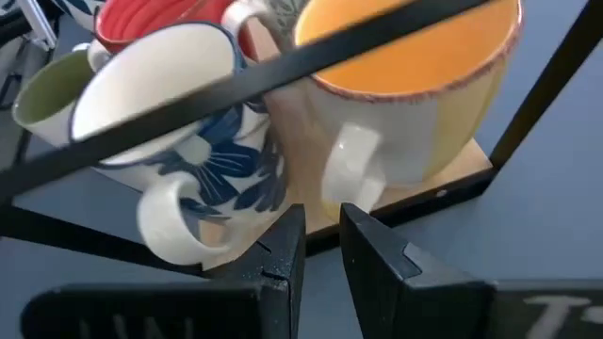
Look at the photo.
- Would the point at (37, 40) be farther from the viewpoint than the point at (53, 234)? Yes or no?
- Yes
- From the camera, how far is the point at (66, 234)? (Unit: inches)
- 5.6 in
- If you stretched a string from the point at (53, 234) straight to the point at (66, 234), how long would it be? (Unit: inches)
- 0.2 in
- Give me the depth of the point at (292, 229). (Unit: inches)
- 3.3 in
